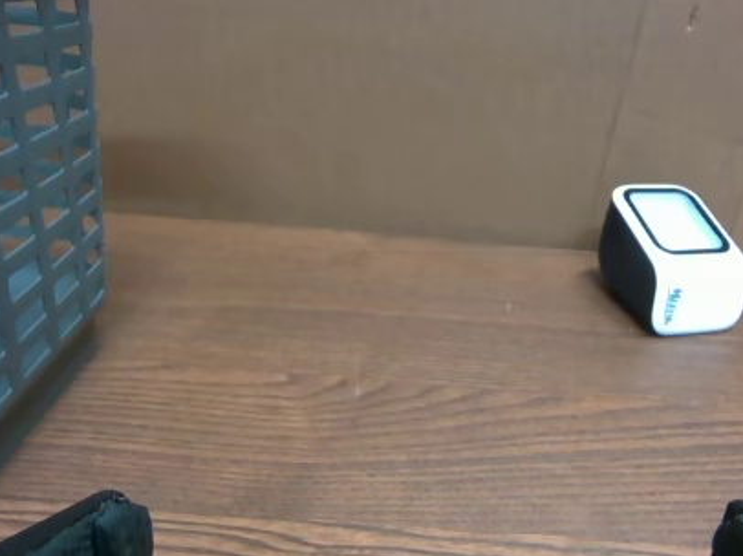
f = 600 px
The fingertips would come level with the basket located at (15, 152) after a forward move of 20.8 centimeters.
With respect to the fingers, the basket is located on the left.
